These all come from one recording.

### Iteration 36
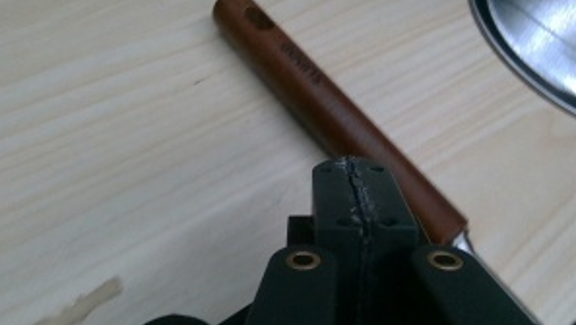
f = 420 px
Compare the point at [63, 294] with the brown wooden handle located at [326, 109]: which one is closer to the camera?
The point at [63, 294].
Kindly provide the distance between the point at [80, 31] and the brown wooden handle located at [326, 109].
Around 4.3 inches.

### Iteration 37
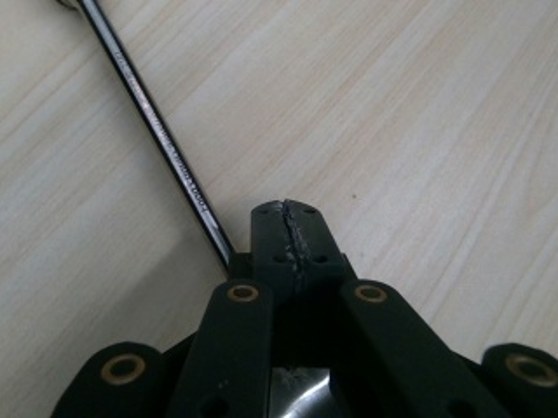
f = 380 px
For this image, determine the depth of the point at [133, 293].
Around 4.3 inches.
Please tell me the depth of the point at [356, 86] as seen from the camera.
Around 5.5 inches.

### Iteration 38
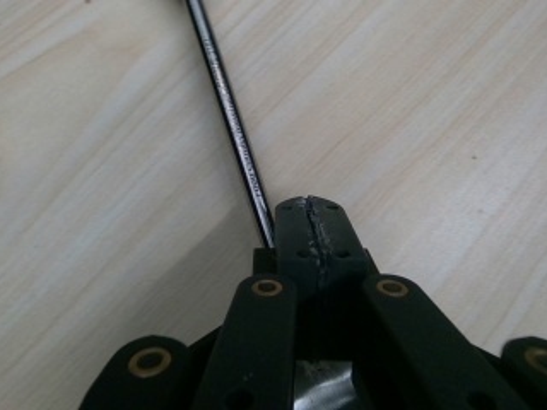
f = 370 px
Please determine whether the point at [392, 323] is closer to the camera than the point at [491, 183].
Yes.
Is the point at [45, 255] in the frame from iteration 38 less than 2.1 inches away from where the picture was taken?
No.
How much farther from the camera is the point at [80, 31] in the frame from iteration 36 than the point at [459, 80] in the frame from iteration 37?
1.1 inches.
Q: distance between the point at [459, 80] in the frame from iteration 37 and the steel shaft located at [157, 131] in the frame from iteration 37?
Around 4.5 inches.
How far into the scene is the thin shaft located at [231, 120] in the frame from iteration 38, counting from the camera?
Around 5.0 inches.
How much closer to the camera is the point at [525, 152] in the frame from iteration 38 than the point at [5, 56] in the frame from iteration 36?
1.4 inches.
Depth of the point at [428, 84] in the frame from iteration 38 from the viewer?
Around 5.4 inches.
